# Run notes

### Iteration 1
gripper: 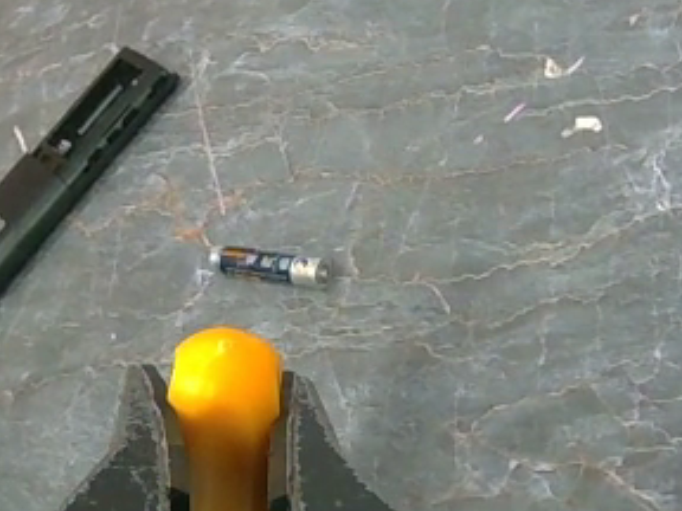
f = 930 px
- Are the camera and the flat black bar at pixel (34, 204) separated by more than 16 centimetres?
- yes
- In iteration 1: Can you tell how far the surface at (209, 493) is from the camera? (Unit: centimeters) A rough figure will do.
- roughly 13 centimetres
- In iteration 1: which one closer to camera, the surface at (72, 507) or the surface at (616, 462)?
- the surface at (72, 507)

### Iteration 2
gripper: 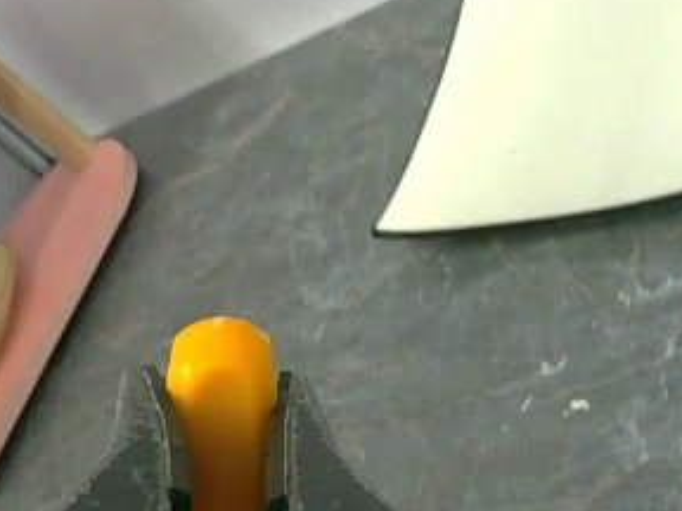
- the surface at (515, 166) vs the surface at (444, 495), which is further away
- the surface at (515, 166)
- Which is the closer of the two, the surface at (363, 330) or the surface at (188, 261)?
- the surface at (363, 330)
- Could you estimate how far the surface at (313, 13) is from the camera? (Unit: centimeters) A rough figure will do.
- roughly 74 centimetres
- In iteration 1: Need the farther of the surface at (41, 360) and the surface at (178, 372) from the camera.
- the surface at (41, 360)

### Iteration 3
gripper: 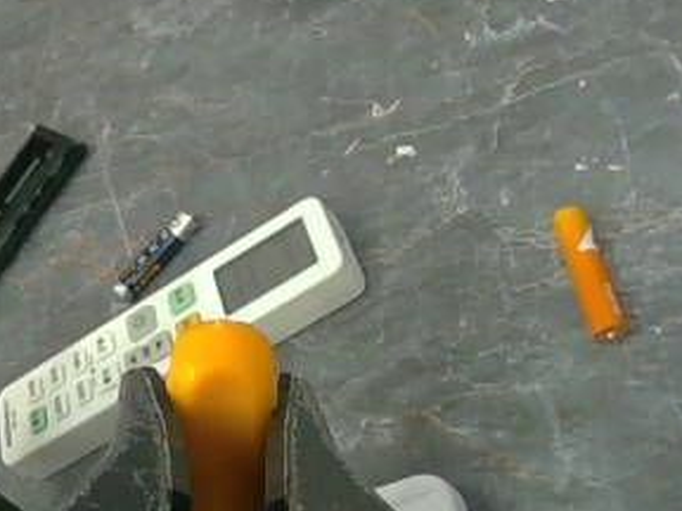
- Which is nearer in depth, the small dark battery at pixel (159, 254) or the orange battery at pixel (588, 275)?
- the orange battery
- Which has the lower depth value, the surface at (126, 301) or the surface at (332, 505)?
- the surface at (332, 505)
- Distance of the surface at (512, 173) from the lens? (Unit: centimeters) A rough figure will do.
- roughly 31 centimetres
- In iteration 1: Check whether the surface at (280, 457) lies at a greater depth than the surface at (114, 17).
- no
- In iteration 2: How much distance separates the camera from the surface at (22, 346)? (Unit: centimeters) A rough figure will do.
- roughly 64 centimetres
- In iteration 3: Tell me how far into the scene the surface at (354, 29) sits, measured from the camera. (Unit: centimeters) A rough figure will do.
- roughly 38 centimetres
